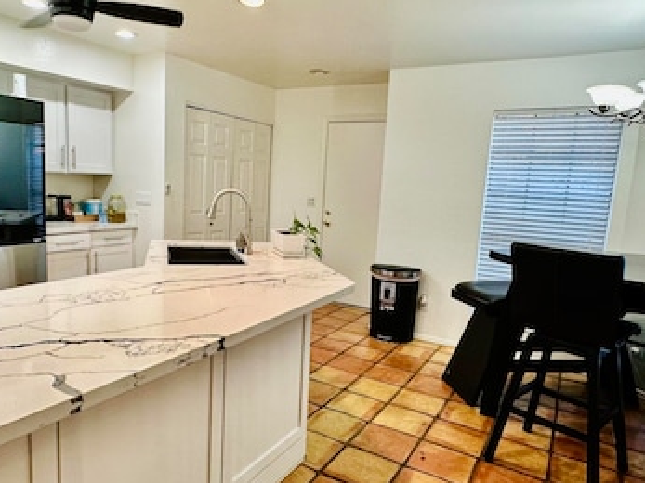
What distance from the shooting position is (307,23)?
3.04 meters

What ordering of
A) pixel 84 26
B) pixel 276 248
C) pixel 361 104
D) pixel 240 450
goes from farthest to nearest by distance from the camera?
1. pixel 361 104
2. pixel 276 248
3. pixel 84 26
4. pixel 240 450

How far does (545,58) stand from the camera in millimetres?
3609

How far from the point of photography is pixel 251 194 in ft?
16.9

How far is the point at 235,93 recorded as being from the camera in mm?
4658

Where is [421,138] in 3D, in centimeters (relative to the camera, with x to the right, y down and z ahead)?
(80, -87, 405)

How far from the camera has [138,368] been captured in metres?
1.00

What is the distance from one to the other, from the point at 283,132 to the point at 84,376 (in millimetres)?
4597

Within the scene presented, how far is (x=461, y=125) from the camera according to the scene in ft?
12.8

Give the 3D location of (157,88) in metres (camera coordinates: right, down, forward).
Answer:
(-1.45, -1.32, 3.92)

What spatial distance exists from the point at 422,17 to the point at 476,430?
2.39m

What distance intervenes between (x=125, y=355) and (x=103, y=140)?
3.63m

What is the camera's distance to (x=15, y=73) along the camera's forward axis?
134 inches

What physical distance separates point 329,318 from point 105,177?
2558 millimetres

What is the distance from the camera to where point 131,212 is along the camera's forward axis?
4163 millimetres

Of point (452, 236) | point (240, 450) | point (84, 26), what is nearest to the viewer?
point (240, 450)

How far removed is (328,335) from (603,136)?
2.55m

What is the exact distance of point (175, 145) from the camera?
4.06 metres

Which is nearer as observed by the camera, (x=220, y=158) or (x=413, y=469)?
(x=413, y=469)

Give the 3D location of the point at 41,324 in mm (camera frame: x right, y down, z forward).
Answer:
(-795, 233, 1242)

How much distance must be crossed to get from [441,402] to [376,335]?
120 centimetres

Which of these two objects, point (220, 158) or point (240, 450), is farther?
point (220, 158)

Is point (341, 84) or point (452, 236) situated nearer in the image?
point (452, 236)
